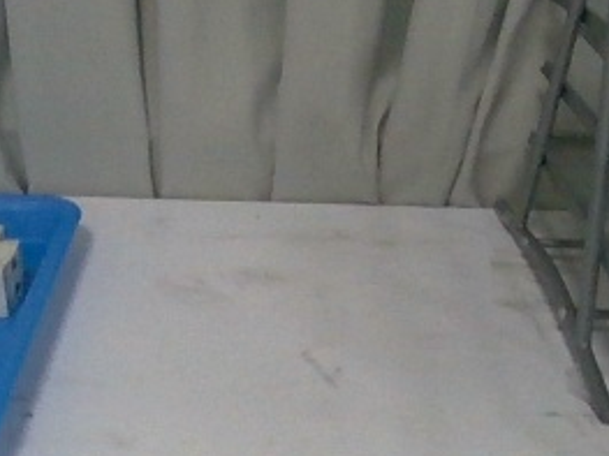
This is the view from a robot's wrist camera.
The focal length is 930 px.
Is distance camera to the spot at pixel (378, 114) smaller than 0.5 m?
Nope
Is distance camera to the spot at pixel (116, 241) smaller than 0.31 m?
Nope
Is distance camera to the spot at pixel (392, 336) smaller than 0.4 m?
Nope
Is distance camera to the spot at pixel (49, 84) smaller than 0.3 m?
Nope
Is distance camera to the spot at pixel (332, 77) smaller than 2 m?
Yep
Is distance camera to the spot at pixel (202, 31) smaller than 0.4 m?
Nope
